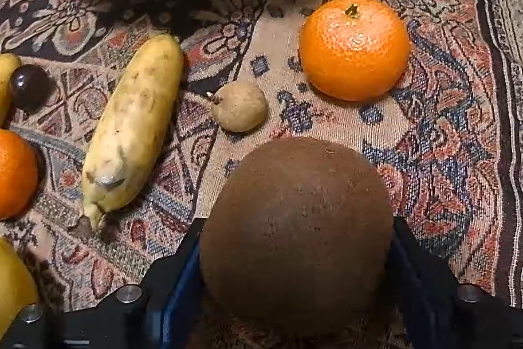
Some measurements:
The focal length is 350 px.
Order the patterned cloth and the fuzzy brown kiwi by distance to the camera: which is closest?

Looks like the fuzzy brown kiwi.

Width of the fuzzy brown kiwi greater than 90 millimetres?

nope

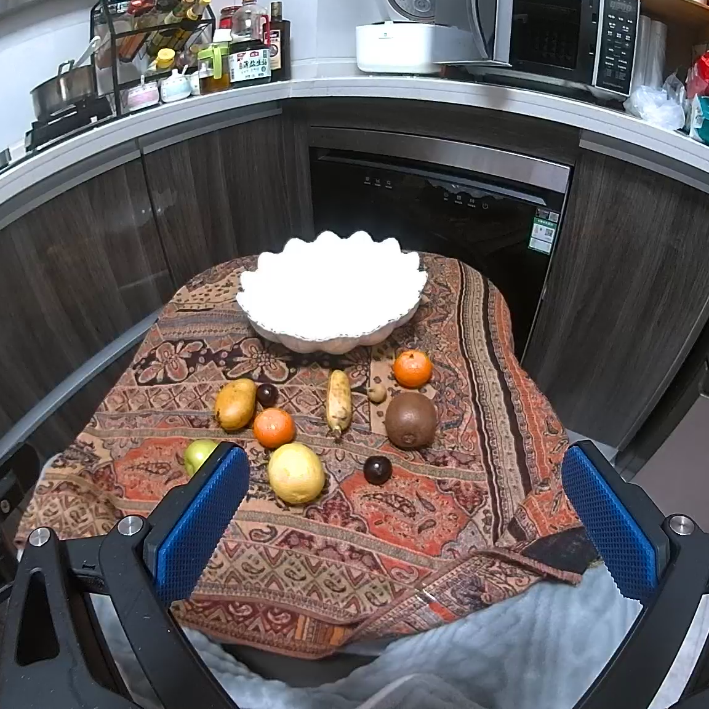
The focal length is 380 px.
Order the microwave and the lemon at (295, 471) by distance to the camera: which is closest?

Looks like the lemon.

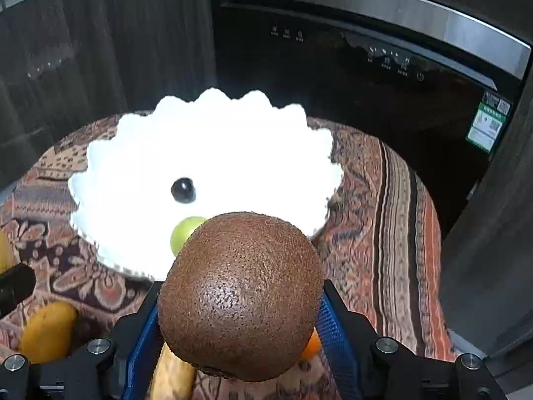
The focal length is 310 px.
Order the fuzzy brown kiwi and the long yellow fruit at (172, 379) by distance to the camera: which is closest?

Looks like the fuzzy brown kiwi.

